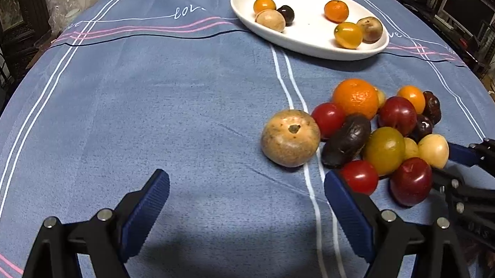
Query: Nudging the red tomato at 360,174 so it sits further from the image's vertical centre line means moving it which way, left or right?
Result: right
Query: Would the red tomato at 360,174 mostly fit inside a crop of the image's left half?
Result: no
